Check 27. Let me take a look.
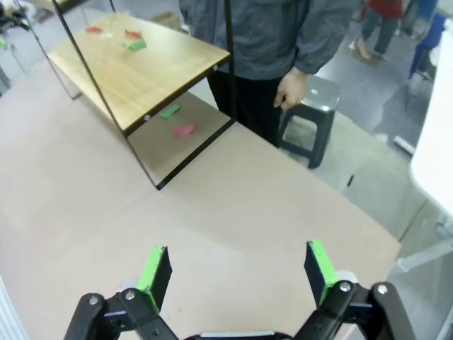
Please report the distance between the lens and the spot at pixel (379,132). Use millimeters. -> 1420 millimetres.
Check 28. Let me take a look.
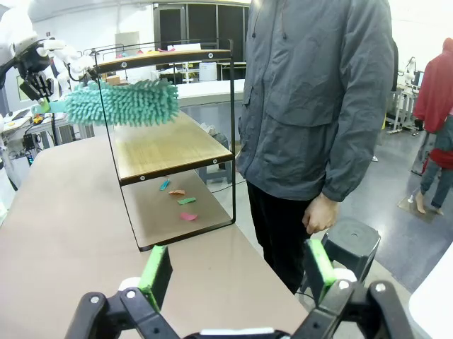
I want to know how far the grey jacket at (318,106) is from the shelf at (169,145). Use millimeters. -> 325 millimetres.
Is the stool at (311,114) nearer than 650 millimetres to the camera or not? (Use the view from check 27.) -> No.
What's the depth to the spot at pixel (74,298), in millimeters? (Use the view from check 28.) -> 349 millimetres.
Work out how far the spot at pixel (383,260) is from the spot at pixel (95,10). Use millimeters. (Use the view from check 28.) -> 6737 millimetres.
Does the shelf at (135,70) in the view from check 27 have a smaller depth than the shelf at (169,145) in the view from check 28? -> Yes.
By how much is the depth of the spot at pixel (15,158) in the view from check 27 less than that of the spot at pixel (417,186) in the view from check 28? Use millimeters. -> 1553 millimetres.
